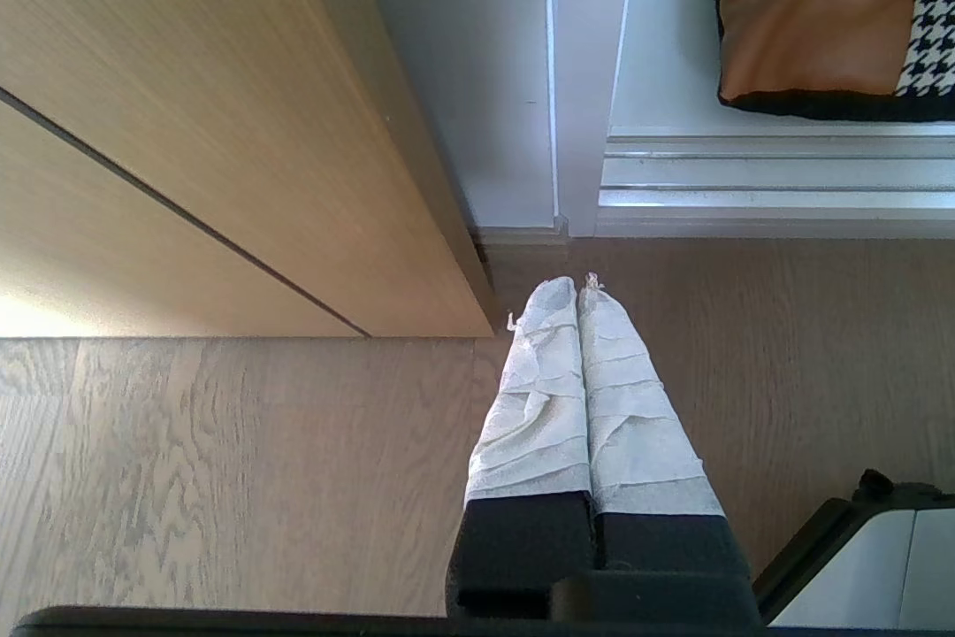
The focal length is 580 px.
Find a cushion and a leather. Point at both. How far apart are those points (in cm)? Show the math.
Cushion: at (879, 60), depth ≈ 58.5 cm
Leather: at (808, 45), depth ≈ 59.1 cm
Difference in the image plane ≈ 7.2 cm
Depth difference = 59.1 - 58.5 = 0.6 cm
Total distance = √(difference in the image plane² + depth difference²) = √(7.2² + 0.6²) = 7.2 cm
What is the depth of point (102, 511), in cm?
69.7
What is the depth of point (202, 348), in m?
0.73
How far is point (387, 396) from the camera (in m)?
0.71
